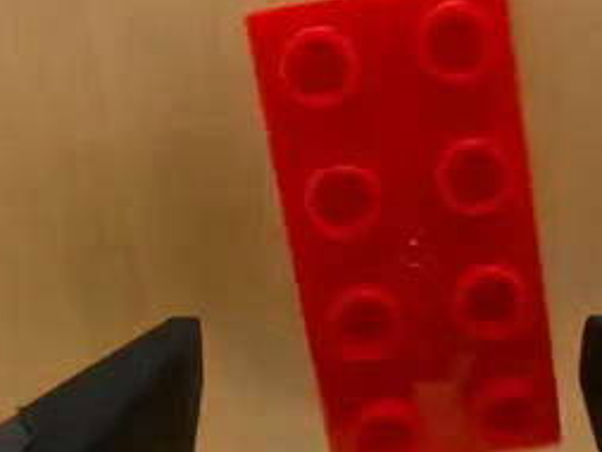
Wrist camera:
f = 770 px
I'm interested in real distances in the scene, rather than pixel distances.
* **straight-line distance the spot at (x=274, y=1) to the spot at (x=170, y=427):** 6.4 cm
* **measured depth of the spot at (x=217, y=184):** 12.3 cm
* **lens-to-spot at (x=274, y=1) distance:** 11.6 cm
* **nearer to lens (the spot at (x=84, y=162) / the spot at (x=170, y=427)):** the spot at (x=170, y=427)
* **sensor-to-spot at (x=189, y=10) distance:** 11.7 cm
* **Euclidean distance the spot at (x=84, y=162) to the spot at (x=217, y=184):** 2.1 cm
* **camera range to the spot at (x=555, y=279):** 12.7 cm
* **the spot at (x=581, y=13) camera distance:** 11.7 cm
